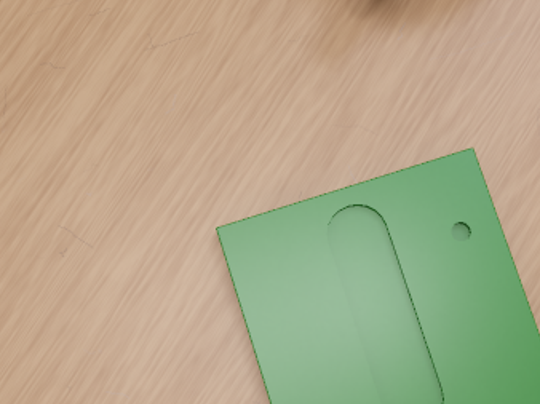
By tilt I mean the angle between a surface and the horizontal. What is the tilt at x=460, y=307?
0°
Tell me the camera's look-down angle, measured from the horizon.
79°
